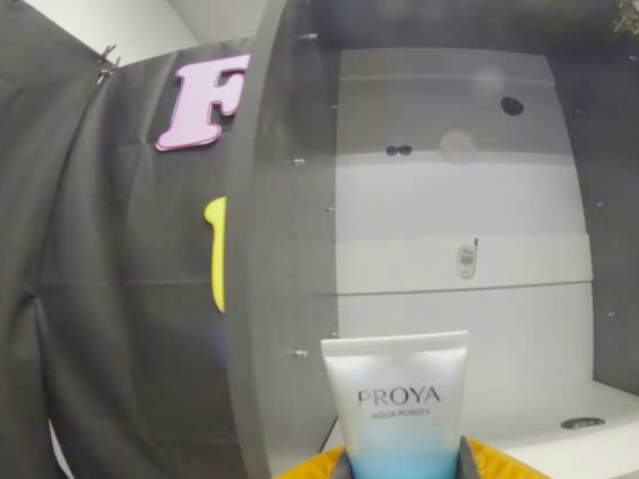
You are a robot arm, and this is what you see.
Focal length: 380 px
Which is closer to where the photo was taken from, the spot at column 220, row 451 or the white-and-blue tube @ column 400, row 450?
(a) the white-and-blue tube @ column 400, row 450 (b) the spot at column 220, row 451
a
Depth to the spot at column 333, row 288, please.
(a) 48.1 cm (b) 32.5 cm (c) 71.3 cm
a
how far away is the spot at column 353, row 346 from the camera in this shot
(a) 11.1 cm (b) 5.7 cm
a
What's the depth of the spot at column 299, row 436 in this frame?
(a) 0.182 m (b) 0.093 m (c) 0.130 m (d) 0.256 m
d
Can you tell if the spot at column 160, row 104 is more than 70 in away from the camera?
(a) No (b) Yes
a
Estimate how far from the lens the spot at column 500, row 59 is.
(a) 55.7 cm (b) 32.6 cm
a
